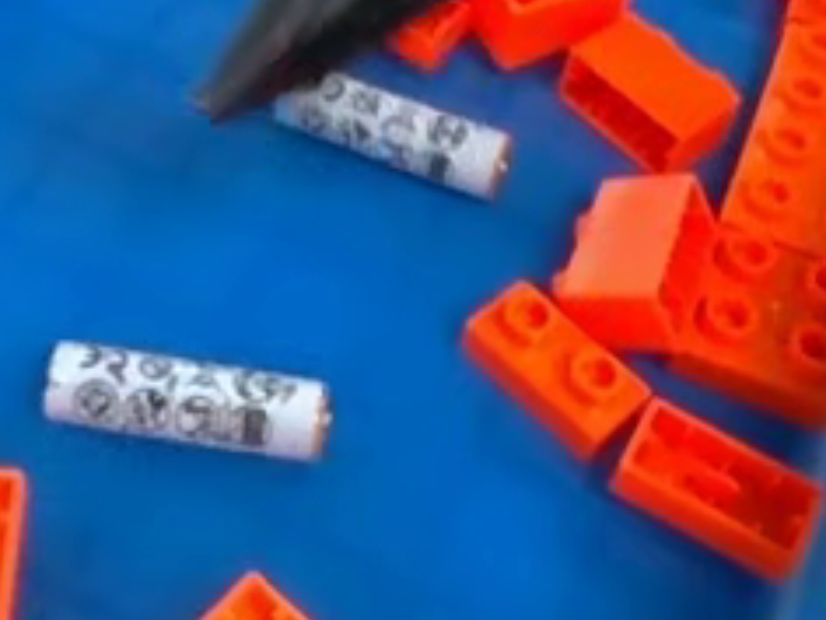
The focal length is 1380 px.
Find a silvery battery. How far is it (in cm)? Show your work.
Pixel: (131, 394)
Opposite edges: (46, 378), (326, 424)
Size in pixels = sqrt((326 - 46)**2 + (424 - 378)**2) = 284 px
Real size ~ 4.7 cm
Depth = focal length * real size / size in pixels = 1380 * 4.7 / 284 = 22.8 cm
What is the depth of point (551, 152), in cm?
28.0
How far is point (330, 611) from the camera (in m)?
0.22
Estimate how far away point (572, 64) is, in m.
0.28
